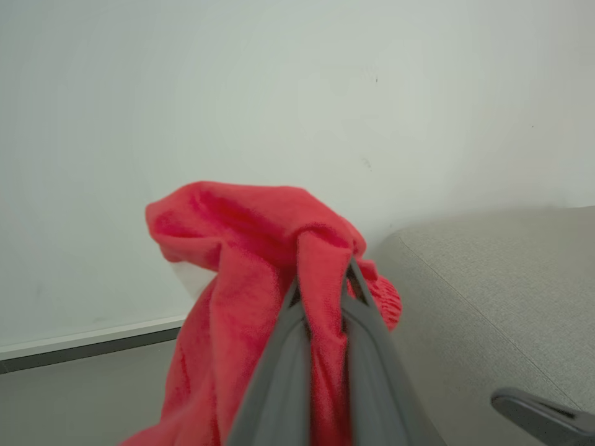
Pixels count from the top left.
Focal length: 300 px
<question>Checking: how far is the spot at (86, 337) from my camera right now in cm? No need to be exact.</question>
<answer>63 centimetres</answer>
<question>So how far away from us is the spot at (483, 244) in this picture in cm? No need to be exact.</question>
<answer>57 centimetres</answer>
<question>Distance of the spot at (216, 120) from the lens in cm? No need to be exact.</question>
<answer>53 centimetres</answer>
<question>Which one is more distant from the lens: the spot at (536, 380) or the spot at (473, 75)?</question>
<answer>the spot at (473, 75)</answer>
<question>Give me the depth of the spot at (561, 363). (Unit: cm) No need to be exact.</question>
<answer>36 centimetres</answer>
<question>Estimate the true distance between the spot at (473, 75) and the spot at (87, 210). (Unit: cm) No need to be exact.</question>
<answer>82 centimetres</answer>
